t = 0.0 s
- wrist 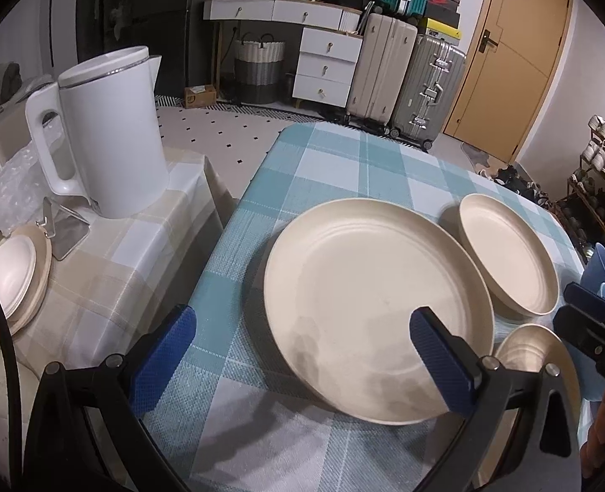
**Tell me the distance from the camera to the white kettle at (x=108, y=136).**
That's 26.0 centimetres.

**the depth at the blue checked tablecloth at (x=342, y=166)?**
Its depth is about 35.1 centimetres.

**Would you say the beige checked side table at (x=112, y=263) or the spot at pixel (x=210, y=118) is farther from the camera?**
The spot at pixel (x=210, y=118), I'd say.

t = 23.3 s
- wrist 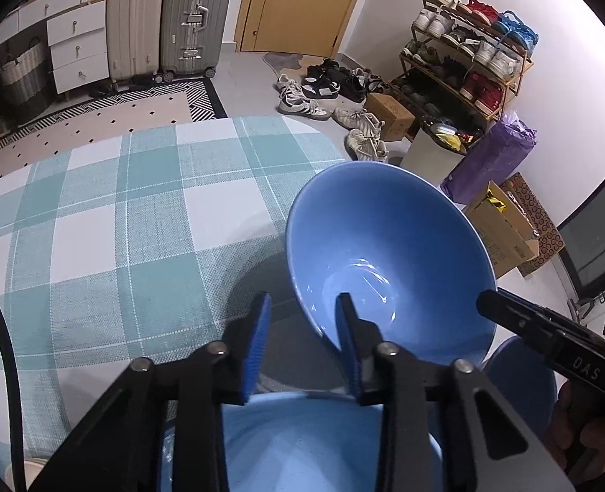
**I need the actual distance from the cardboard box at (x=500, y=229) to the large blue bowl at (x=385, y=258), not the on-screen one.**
roughly 105.9 centimetres

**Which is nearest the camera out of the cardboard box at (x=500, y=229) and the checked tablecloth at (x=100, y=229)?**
Closer: the checked tablecloth

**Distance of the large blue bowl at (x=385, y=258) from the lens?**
21.5 centimetres or so.

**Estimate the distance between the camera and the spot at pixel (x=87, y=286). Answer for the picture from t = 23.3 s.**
16.0 centimetres or so.

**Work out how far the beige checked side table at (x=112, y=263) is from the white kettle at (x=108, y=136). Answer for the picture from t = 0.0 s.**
Roughly 17.9 centimetres.

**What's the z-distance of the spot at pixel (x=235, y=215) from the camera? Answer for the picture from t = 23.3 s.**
Its depth is about 24.2 centimetres.

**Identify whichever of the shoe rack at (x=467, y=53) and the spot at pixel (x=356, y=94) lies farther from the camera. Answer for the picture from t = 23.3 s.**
The spot at pixel (x=356, y=94) sits farther back.

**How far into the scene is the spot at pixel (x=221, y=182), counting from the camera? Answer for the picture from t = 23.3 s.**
About 25.8 centimetres.

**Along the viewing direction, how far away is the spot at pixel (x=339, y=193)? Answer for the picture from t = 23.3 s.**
About 18.4 centimetres.

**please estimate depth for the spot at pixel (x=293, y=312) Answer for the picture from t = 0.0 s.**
Roughly 19.6 centimetres.

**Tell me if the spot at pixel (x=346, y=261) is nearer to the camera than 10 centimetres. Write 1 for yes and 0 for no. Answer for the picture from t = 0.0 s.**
0

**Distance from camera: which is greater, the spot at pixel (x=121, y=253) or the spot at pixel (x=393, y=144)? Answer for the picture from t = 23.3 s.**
It's the spot at pixel (x=393, y=144).

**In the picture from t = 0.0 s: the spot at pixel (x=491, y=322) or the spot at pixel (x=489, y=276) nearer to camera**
the spot at pixel (x=491, y=322)

